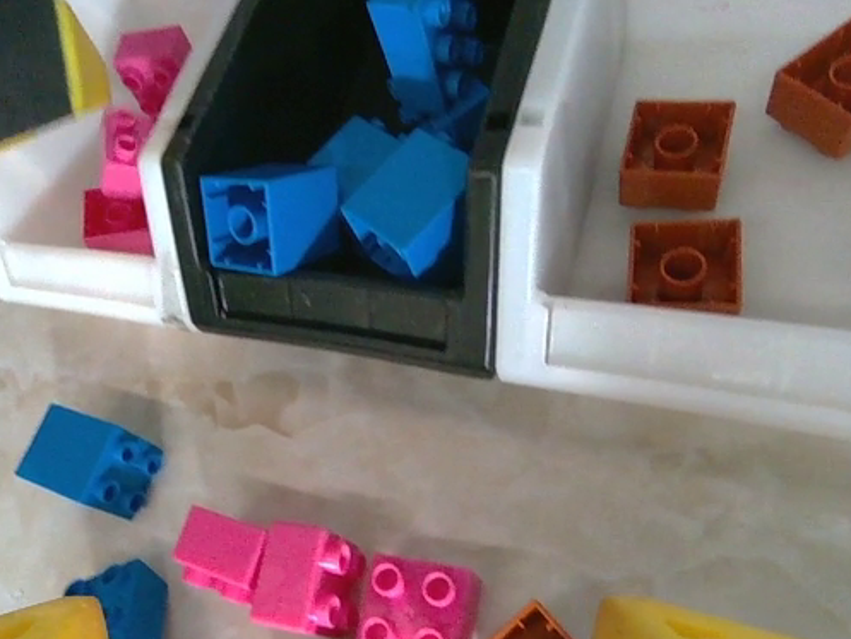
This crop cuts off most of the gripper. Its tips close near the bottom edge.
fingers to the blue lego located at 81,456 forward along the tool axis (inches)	6
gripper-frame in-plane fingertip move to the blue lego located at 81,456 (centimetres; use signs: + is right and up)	-10, -7
